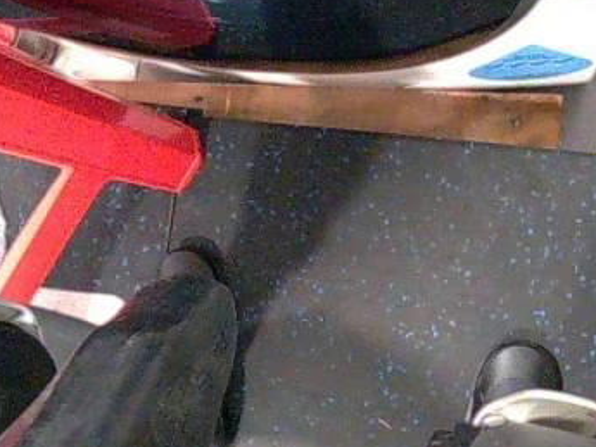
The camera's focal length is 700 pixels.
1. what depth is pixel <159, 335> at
Approx. 7.6 centimetres
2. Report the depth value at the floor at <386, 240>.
Approx. 63.4 centimetres
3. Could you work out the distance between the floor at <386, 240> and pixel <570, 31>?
Approx. 23.8 centimetres
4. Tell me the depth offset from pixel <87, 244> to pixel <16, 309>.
Approx. -35.3 centimetres
